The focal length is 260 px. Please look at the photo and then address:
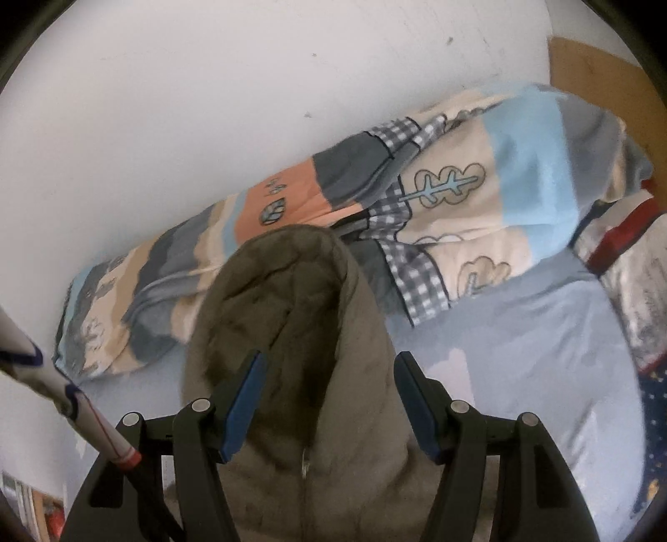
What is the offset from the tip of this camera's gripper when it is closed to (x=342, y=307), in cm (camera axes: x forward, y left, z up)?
(8.3, -1.1, 2.0)

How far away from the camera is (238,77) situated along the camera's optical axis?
0.444m

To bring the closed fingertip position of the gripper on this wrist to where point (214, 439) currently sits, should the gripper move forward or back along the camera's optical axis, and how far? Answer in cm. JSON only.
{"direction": "back", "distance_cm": 6.7}

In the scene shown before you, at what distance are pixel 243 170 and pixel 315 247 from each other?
56.6 centimetres

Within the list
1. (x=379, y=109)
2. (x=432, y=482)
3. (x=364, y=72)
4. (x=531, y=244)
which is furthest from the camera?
(x=379, y=109)

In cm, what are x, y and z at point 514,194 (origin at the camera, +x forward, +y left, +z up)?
(24.7, -23.7, 11.9)

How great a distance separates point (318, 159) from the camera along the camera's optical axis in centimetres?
46.4

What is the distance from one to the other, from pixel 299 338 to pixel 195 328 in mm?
112

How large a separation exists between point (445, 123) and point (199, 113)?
0.597 m

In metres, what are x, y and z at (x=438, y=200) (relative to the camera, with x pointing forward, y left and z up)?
(0.315, -0.152, 0.120)

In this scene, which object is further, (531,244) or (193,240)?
(193,240)

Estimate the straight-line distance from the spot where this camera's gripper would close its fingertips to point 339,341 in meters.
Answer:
0.079

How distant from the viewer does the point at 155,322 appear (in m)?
0.390

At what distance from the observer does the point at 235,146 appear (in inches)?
23.30

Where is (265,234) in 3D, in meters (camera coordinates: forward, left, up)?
(0.227, 0.058, 0.048)

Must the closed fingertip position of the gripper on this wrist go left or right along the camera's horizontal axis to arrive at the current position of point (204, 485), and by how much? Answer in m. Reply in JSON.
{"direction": "left", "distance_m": 0.030}

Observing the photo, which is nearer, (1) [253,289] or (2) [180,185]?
(1) [253,289]

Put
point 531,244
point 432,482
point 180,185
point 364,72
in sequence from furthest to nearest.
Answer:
1. point 180,185
2. point 364,72
3. point 531,244
4. point 432,482

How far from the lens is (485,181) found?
0.273 meters

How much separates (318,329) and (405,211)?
0.687ft

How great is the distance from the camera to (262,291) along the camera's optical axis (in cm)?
24.5

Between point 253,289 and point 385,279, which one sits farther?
point 385,279

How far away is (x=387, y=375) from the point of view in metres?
0.212

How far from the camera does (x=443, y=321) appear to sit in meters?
0.334

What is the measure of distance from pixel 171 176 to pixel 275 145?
34.2 centimetres

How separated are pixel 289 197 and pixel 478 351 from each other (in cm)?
37.8

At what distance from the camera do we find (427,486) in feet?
0.641
